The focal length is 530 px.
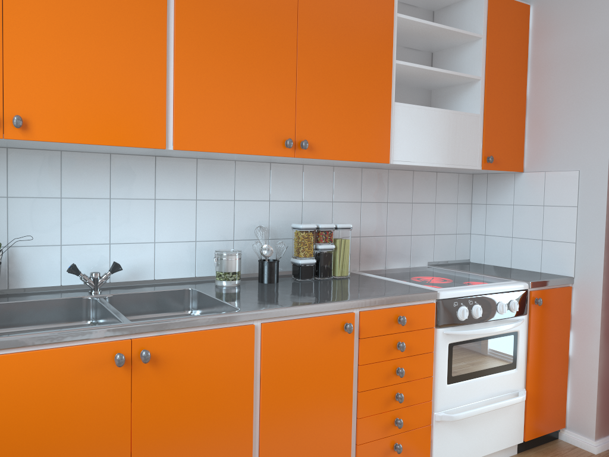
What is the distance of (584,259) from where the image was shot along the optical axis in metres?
2.68

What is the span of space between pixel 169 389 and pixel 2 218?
37.1 inches

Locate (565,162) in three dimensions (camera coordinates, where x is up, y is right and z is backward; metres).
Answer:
(0.31, 1.45, -2.76)

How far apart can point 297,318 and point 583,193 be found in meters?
1.74

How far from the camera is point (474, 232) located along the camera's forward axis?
3.26m

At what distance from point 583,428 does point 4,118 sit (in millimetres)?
2953

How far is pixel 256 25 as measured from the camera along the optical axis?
2.07 metres

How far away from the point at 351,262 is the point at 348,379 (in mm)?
918

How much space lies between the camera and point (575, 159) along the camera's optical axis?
271cm

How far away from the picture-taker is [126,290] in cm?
210

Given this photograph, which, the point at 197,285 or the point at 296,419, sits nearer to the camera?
the point at 296,419

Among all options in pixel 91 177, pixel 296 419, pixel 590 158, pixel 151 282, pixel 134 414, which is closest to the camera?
pixel 134 414

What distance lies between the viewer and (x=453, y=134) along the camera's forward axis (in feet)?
8.78

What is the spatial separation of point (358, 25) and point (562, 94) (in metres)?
1.23

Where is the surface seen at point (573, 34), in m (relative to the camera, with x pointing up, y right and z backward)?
(0.97, 1.47, -2.72)

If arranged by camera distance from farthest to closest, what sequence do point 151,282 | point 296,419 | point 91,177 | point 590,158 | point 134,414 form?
point 590,158
point 151,282
point 91,177
point 296,419
point 134,414

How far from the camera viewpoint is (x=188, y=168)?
2.33 meters

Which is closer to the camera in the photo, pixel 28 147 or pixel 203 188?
pixel 28 147

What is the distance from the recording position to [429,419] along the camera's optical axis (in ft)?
7.33

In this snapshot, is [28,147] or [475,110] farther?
[475,110]

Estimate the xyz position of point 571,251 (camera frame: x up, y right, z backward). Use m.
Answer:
(-0.15, 1.47, -2.74)

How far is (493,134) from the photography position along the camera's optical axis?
2817 millimetres

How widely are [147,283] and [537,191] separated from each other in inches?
83.4
